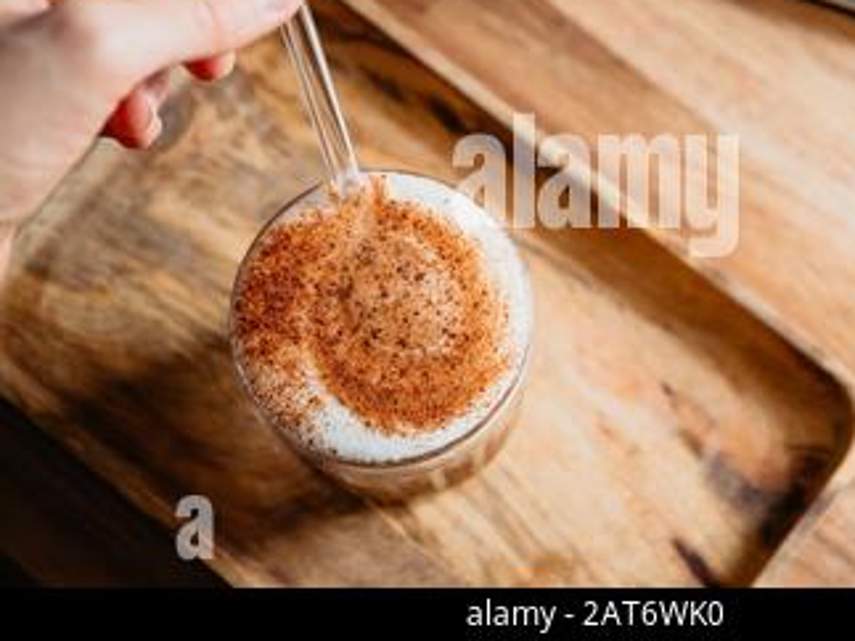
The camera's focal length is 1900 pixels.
The vector from the glass cup near (493, 401) to point (141, 462) has a length of 11.7 centimeters.
The straight-line distance between the glass straw near (303, 38) and the glass cup rim near (408, 459) is 12.3 centimeters.
The milk foam has a depth from the camera of 53.7 centimeters.
Measured from the camera, point (144, 300) is 58.0 centimeters away.
